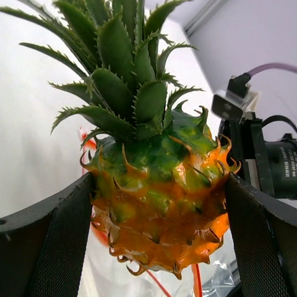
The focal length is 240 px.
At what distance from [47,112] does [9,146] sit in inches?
3.05

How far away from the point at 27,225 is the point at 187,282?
0.369 metres

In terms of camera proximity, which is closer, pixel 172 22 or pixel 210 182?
pixel 210 182

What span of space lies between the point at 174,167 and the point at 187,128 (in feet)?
0.083

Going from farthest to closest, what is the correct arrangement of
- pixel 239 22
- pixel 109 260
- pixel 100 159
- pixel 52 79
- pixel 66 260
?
pixel 239 22, pixel 52 79, pixel 109 260, pixel 100 159, pixel 66 260

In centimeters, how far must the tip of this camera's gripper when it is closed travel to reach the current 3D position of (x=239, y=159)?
9.4

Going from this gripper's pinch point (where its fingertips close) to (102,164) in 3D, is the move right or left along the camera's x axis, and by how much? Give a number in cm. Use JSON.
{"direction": "left", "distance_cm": 3.0}

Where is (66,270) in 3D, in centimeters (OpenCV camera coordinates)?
(-3.5, 5.2, 10.4)

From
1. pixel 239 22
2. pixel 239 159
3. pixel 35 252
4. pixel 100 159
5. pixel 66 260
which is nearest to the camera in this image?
pixel 35 252

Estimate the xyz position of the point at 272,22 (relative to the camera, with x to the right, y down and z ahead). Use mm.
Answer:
(349, -355, 651)

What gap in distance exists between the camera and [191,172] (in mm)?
115

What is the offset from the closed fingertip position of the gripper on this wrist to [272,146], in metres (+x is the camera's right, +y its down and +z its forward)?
(0.105, -0.019, 0.061)

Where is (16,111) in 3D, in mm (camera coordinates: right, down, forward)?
(-178, -50, 336)

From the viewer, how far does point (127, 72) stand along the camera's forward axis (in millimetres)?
105

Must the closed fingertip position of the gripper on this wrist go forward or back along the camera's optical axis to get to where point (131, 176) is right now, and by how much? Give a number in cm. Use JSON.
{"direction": "back", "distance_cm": 3.5}

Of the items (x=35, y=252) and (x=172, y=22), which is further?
(x=172, y=22)

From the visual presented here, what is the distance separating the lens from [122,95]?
0.108m

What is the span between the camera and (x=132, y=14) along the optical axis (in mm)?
97

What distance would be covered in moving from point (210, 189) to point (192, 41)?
837 mm

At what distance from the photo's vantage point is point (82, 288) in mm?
287

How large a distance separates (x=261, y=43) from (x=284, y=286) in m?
0.753

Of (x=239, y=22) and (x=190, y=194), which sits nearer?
(x=190, y=194)

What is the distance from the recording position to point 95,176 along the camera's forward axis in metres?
0.136

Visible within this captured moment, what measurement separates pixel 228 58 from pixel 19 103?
0.646m

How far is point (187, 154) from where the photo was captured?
11.6 centimetres

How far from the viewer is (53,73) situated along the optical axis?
0.402 meters

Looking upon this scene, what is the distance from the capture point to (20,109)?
340 mm
